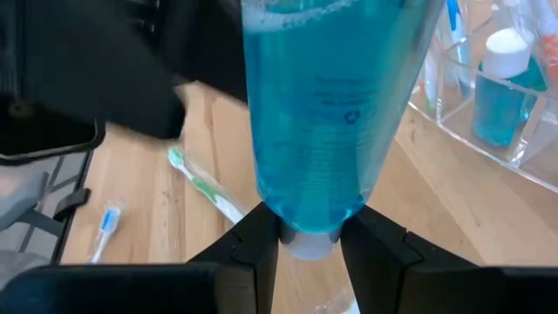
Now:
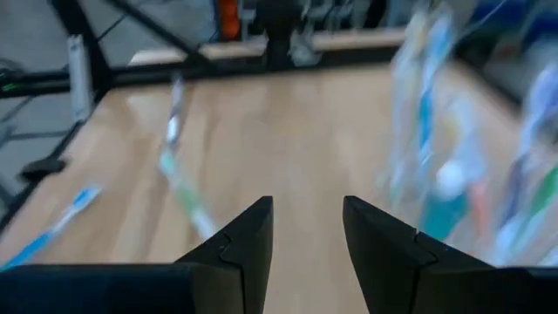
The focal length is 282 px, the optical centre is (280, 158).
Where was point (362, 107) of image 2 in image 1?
hidden
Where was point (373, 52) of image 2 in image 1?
out of view
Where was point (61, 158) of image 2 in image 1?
[84, 188]
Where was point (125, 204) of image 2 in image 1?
[149, 214]
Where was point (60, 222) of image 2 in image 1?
[97, 251]
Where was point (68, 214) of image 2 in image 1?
[101, 241]
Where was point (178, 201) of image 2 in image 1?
[197, 193]
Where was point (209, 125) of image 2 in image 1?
[207, 104]
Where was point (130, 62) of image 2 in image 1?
hidden
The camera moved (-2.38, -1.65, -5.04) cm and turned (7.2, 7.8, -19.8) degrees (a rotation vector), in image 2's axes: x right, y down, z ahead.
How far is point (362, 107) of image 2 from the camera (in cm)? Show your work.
Same point in image 1: hidden, so can't triangulate
Depth by eye ~ 48.2 cm
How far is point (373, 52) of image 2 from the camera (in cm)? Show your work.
Same point in image 1: out of view, so can't triangulate
Depth by eye ~ 60.8 cm
